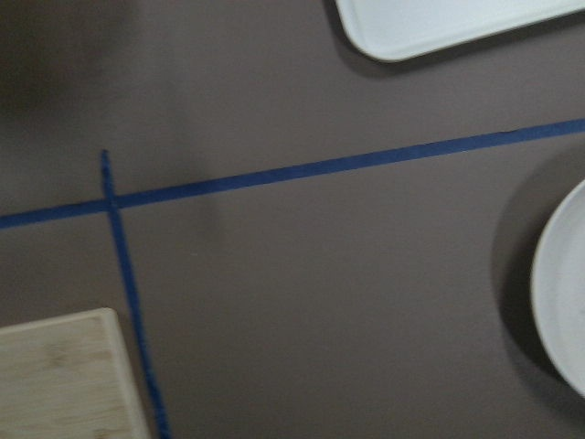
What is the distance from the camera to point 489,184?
1.041 ft

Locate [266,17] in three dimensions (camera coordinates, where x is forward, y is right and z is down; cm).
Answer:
(31.3, -2.0, -15.0)

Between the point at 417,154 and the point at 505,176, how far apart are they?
6.8cm

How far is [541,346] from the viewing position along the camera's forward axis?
0.321 m

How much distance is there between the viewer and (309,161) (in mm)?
318

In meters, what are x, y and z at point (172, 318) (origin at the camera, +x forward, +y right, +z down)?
(0.325, -0.092, 0.074)

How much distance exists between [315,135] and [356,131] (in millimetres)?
30

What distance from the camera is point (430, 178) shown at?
318mm

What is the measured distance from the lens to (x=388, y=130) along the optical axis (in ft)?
1.038

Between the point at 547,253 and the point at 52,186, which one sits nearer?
the point at 547,253

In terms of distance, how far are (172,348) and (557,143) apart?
12.93 inches

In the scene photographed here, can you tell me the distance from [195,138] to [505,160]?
0.762ft

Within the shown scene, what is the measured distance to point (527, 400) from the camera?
0.323m

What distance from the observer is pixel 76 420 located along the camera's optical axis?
0.317 m

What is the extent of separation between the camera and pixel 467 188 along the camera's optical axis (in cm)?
31.8

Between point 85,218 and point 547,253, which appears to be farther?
point 85,218

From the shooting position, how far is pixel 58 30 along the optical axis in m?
0.317

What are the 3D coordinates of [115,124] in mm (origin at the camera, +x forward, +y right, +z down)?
(319, -133, -73)

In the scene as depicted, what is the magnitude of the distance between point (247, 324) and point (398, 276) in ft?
0.397

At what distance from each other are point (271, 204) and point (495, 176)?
168 millimetres
